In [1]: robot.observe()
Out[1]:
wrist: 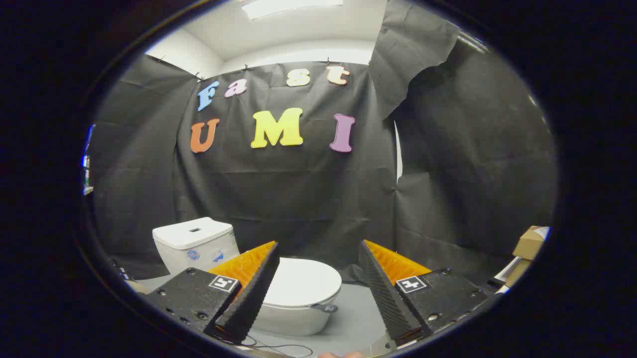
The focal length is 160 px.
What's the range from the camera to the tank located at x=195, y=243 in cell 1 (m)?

0.372 m.

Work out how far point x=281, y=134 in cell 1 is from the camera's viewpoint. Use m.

1.062 m.

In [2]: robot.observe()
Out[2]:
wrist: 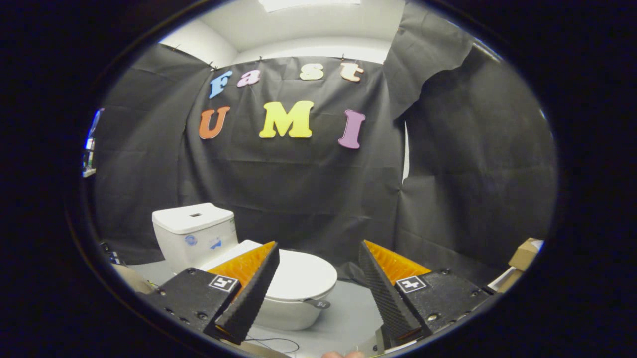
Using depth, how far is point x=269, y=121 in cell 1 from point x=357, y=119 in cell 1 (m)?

0.636 m.

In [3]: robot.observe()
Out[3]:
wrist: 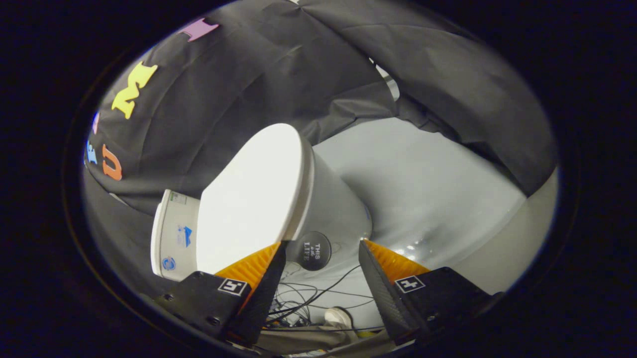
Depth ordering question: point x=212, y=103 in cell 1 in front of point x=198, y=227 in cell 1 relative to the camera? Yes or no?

No.

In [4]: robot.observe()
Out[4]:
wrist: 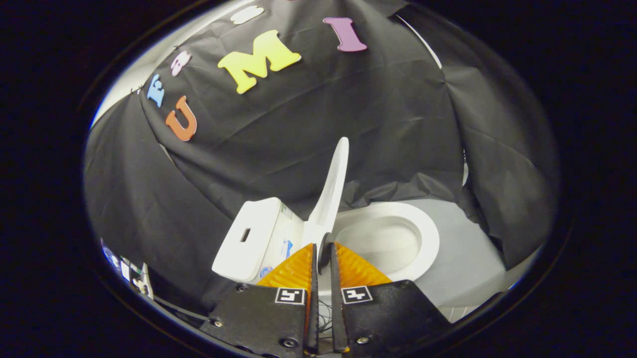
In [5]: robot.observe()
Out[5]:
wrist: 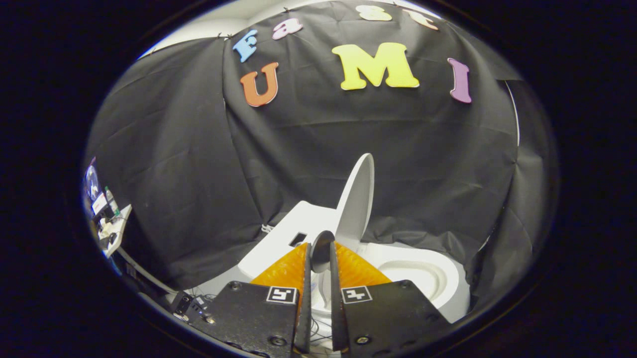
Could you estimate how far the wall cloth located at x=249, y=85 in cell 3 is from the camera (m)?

0.572 m.

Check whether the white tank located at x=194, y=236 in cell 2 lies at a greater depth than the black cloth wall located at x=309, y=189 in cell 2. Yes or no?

No.

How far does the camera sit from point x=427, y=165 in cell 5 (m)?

0.739 m.

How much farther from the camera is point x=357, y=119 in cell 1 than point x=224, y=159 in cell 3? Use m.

0.177 m.

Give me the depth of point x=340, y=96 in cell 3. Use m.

0.707 m.

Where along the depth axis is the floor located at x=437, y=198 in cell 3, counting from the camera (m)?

0.400 m.

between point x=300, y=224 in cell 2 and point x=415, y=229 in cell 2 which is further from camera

Point x=300, y=224 in cell 2.

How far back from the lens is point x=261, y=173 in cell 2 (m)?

1.091 m.

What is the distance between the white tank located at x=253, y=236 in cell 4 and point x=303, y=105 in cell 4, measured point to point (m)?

0.711 m.

